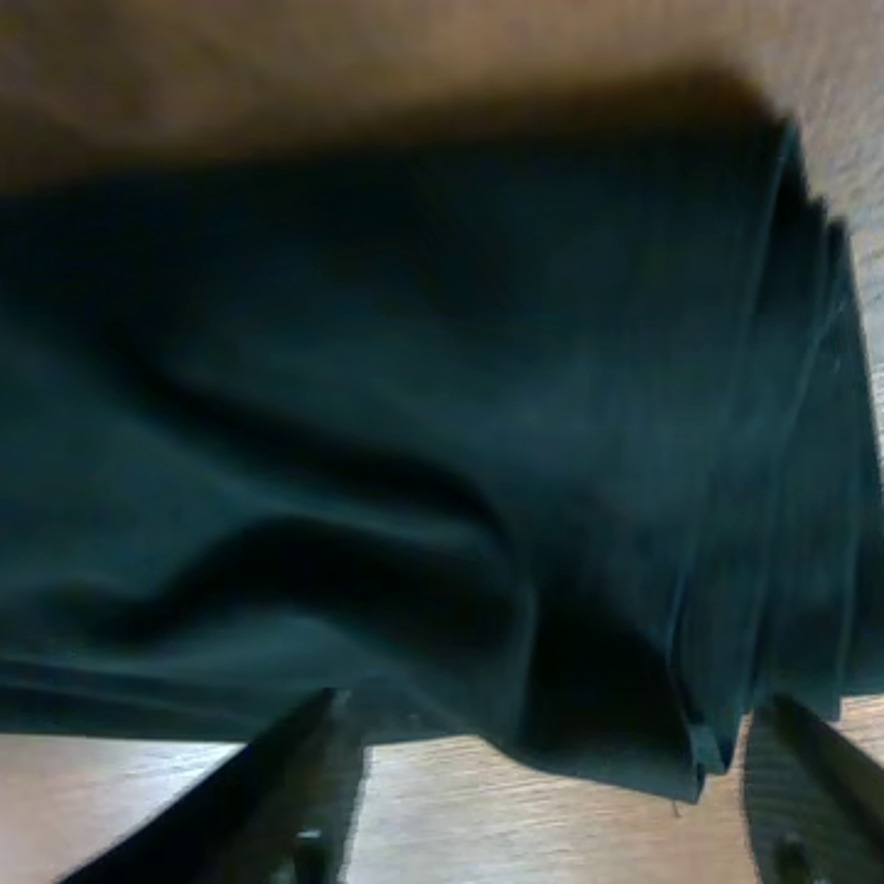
What distance is the black fabric located at (391,426) from the camera at? I need it in millimetres.
Answer: Approximately 156 millimeters
How far does the black fabric located at (391,426) sit to either side of the jaws? I need it in millimetres.
Answer: 31 millimeters to the left
How far up or down in the gripper frame must the TCP shift to be aligned with the black fabric located at (391,426)? I need it in millimetres.
Answer: 9 millimeters up
